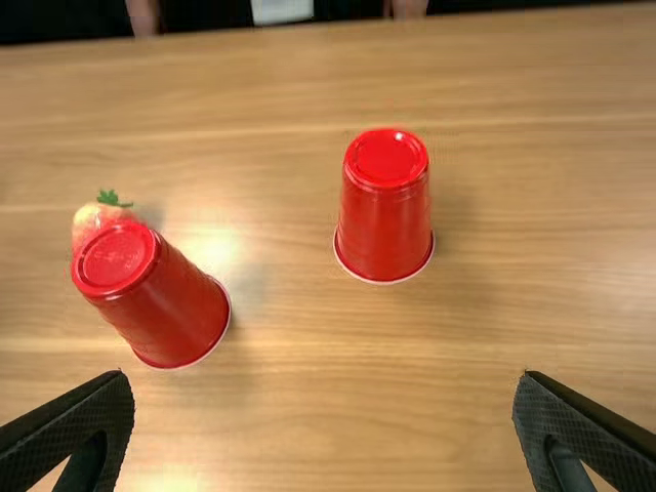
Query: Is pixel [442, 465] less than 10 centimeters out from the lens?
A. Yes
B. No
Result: B. No
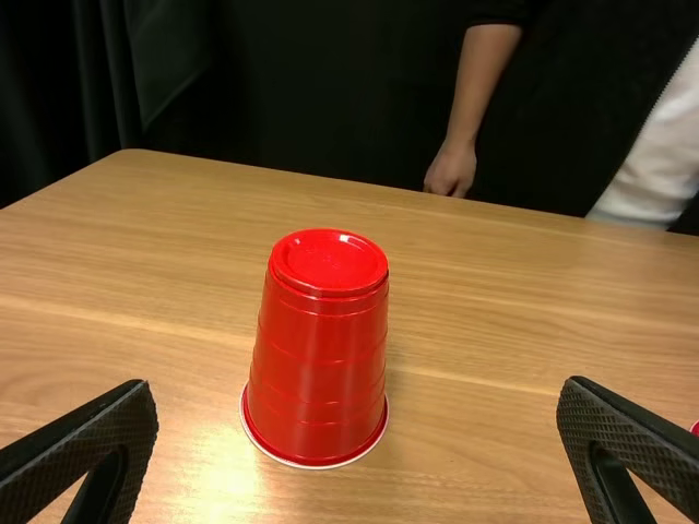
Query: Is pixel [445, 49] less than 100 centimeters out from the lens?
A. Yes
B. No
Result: A. Yes
